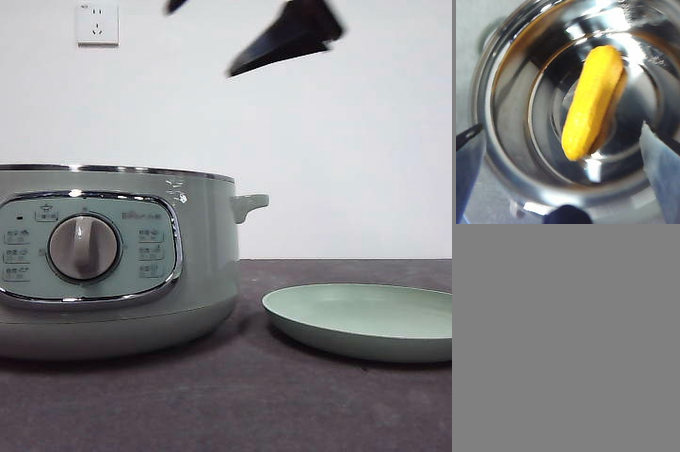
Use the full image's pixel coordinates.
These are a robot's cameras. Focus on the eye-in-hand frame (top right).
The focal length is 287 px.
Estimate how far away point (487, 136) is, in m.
0.280
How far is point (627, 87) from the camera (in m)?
0.348
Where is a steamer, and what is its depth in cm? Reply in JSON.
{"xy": [501, 50], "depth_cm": 32.6}
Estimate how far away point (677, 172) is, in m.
0.099
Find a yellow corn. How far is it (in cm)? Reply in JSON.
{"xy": [593, 102], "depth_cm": 30.1}
